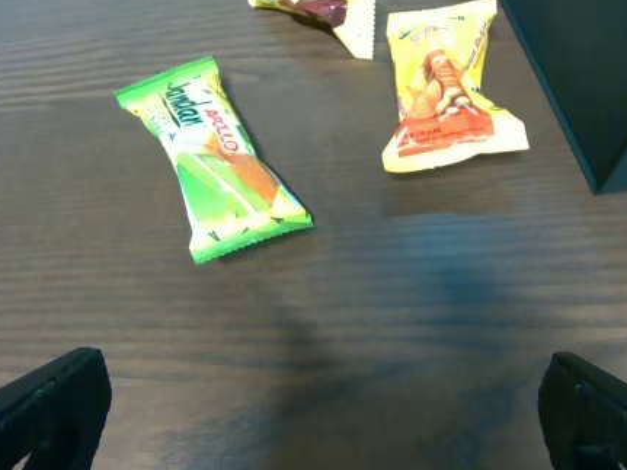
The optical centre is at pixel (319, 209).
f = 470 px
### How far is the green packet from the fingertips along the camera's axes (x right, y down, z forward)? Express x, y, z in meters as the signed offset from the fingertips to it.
-0.033, -0.034, 0.117

